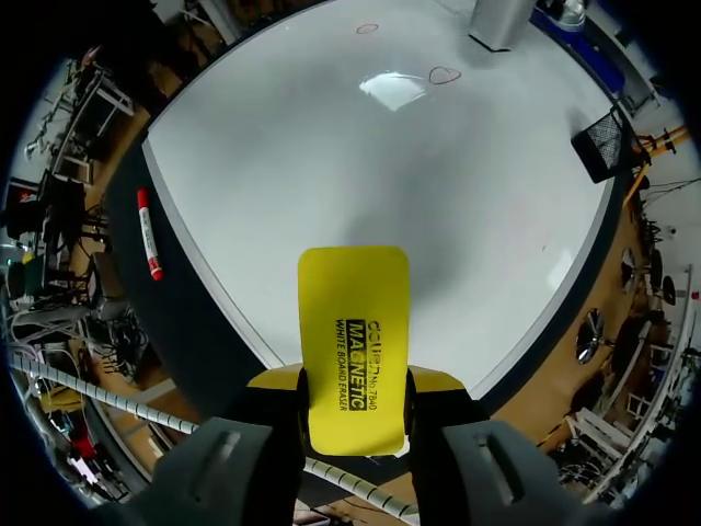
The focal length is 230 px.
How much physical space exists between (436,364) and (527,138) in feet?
0.88

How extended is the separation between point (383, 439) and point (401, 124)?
244 millimetres

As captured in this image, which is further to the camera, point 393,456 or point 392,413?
point 393,456

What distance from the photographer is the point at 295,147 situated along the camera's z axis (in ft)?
0.64

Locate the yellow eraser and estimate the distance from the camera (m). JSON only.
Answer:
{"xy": [353, 345], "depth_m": 0.089}

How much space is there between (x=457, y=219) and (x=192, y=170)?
11.44 inches

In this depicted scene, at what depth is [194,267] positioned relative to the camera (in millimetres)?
199

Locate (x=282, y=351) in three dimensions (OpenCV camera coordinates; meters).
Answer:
(-0.067, 0.075, 0.191)

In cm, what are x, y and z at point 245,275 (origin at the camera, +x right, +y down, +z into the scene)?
(-10.1, 0.7, 19.5)

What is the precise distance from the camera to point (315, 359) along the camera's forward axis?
0.09 metres

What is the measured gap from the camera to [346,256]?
0.09 m

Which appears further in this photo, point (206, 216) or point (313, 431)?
point (206, 216)

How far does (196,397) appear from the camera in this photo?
20.4cm

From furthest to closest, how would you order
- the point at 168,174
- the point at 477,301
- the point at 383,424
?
the point at 168,174 > the point at 477,301 > the point at 383,424

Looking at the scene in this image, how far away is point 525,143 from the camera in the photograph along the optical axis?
181 millimetres

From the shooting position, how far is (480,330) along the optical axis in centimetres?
18.2

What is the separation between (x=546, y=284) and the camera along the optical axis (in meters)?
0.18

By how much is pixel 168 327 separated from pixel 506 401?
40.6 cm
